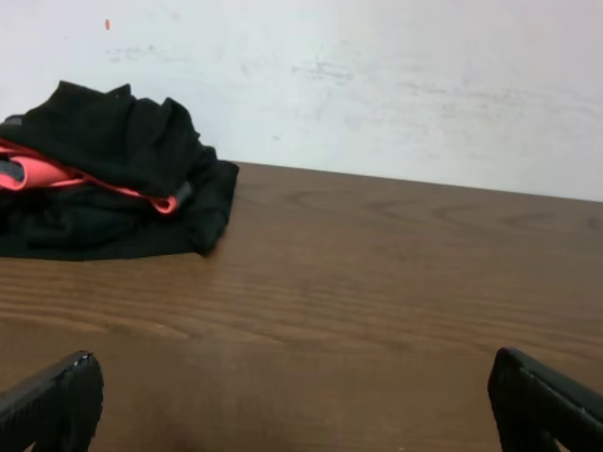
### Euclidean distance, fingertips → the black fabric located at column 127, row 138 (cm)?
33.3

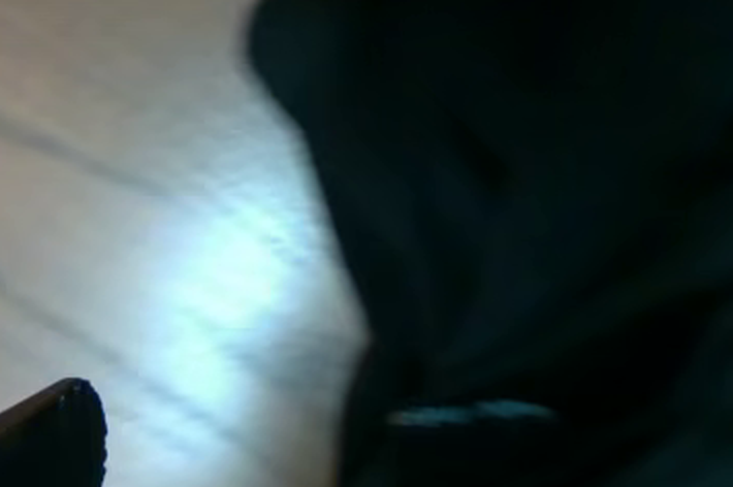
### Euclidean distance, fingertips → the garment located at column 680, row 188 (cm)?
16.8

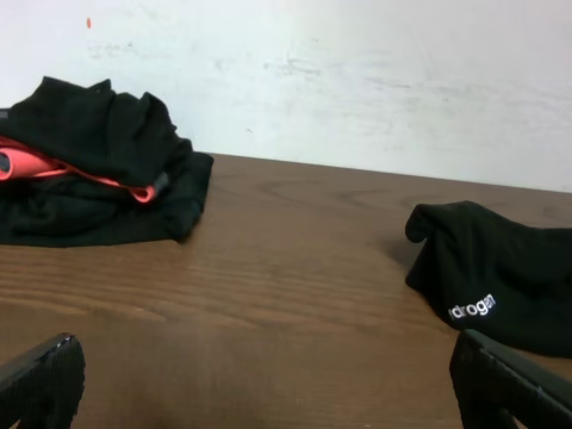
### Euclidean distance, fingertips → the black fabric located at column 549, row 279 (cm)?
35.7

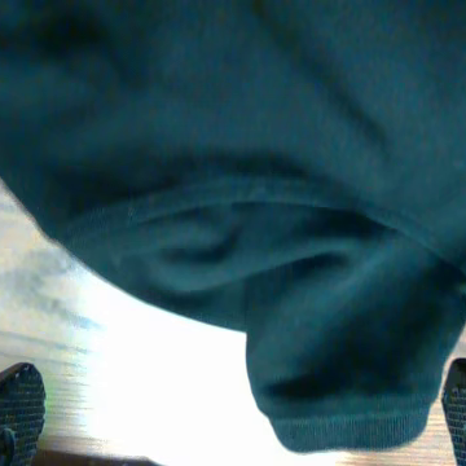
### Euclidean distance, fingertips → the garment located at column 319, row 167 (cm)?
8.9

